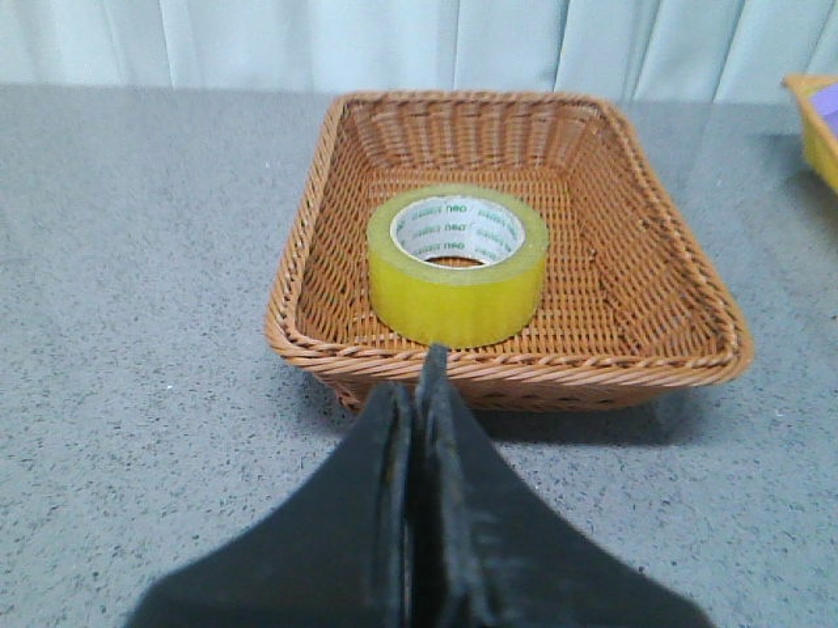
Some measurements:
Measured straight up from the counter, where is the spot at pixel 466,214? Around 5.4cm.
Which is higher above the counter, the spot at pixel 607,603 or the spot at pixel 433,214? The spot at pixel 607,603.
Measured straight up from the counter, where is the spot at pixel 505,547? Around 21.1cm.
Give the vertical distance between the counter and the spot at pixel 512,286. Around 5.8cm.
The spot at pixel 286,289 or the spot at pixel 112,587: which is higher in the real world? The spot at pixel 286,289.
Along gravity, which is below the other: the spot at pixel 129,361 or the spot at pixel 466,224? The spot at pixel 129,361.
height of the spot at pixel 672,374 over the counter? Around 6.6cm.
